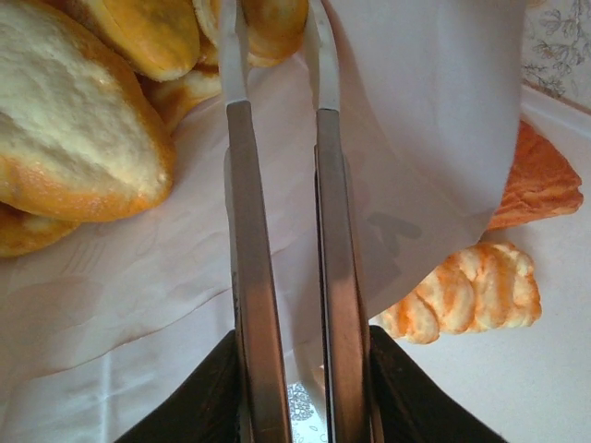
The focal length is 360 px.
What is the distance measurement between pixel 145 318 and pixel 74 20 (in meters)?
0.190

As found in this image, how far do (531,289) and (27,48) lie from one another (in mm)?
308

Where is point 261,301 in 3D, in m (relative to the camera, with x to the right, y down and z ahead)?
(-0.008, 0.017, 0.080)

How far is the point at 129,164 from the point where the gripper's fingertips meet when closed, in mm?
138

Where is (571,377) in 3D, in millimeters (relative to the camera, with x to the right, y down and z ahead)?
(207, 115, 268)

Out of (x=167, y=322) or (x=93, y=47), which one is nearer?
(x=93, y=47)

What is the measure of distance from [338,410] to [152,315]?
0.221m

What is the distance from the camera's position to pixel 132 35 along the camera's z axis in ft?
0.585

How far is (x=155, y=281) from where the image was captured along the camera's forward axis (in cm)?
26.0

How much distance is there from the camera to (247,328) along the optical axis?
3.04 inches

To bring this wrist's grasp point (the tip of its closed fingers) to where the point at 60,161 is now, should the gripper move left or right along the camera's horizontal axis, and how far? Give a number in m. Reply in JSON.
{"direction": "left", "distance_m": 0.112}

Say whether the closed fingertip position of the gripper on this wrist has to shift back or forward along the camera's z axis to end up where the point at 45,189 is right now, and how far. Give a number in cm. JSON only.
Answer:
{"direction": "forward", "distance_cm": 7.1}

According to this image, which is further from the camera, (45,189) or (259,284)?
(45,189)

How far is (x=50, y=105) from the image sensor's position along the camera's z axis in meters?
0.160

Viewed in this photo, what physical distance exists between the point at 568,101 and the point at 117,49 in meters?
0.323

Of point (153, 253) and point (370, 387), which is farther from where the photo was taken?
point (153, 253)

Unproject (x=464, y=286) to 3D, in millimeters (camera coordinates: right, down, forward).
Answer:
(107, 39, 227)

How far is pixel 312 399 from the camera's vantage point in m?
0.273

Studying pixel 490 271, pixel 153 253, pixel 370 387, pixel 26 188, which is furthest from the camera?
pixel 153 253

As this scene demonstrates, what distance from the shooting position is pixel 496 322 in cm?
22.8

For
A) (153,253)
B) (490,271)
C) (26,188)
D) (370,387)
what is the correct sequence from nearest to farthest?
1. (370,387)
2. (26,188)
3. (490,271)
4. (153,253)

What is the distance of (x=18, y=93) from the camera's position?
0.506 feet

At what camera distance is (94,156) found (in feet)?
0.567

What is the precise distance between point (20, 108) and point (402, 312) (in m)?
0.226

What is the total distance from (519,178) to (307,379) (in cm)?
20.6

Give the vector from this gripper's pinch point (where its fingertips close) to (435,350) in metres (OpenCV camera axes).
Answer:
(0.103, 0.063, 0.175)

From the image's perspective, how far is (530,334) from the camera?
0.270 metres
